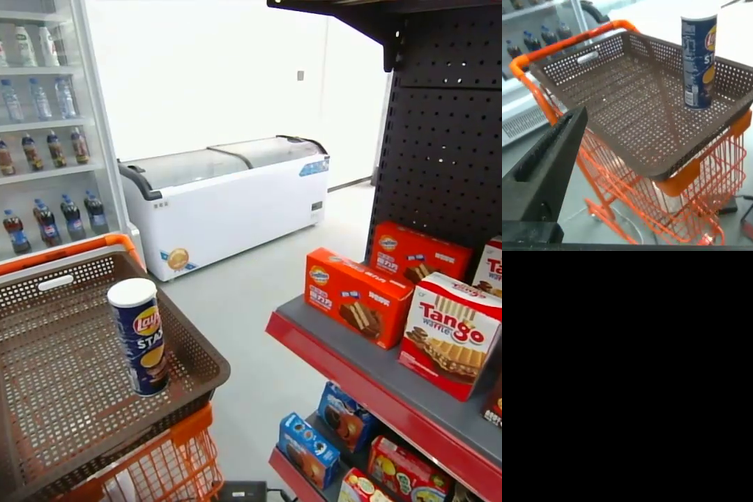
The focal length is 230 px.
depth at the point at (x=613, y=126) ... 53.5 cm
straight-line distance the point at (x=634, y=114) to the point at (x=613, y=126) ... 5.5 cm
3D distance between the point at (x=620, y=100) and the point at (x=637, y=102) ... 4.4 cm
distance from camera to the point at (x=620, y=100) ... 58.7 cm
